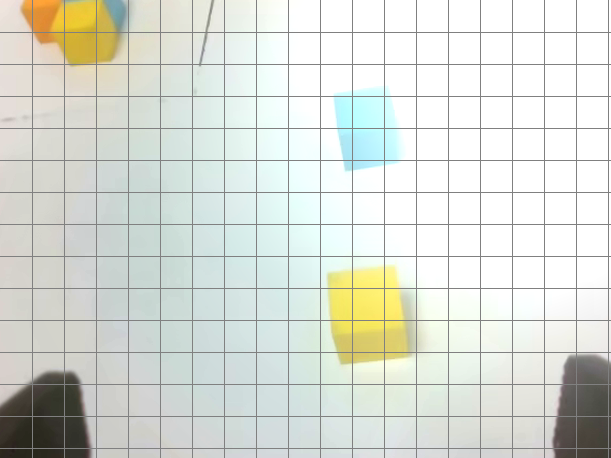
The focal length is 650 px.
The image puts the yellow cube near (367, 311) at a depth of 34.6 centimetres.
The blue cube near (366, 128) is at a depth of 42.3 centimetres.
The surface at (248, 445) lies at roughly 34.3 centimetres from the camera.
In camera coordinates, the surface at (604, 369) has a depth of 10.9 centimetres.
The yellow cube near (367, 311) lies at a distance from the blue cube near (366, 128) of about 13.4 centimetres.
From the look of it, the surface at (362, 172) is 45.1 centimetres from the camera.
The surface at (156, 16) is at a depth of 60.5 centimetres.
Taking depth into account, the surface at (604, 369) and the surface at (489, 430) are 23.9 centimetres apart.
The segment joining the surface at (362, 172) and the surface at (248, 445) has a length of 20.1 centimetres.
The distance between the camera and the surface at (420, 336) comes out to 36.9 centimetres.
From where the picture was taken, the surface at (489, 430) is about 33.1 centimetres away.
